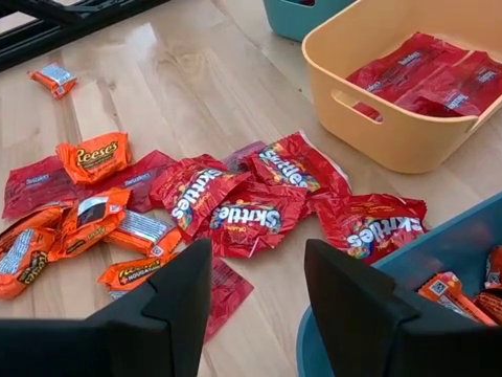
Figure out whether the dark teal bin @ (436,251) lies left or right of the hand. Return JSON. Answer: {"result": "right"}
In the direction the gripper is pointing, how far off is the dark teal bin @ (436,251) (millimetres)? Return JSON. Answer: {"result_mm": 69}
